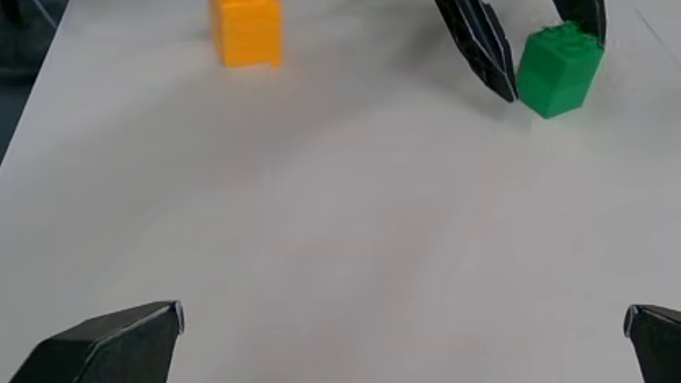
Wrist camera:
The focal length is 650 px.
Prompt: Scanning the image like a line of Arabic text, which would you come to first, the green cube @ 561,54 or the orange-yellow cube @ 241,4?
Response: the green cube

Prompt: A hand sweeping in sideways from the right side of the frame would come level with which one first, the green cube @ 561,54 or the orange-yellow cube @ 241,4?
Response: the green cube

